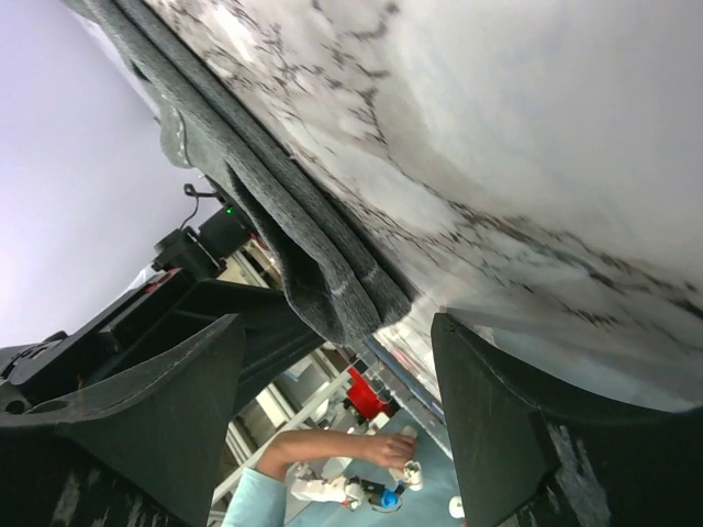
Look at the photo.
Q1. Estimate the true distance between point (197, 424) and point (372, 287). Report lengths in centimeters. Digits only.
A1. 7.9

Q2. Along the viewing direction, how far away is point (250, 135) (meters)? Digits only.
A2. 0.159

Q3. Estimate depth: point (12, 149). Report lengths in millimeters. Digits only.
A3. 657

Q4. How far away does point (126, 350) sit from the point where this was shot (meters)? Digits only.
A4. 0.174

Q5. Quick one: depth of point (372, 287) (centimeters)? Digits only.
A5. 16.1

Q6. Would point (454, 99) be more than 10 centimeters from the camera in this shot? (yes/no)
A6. no

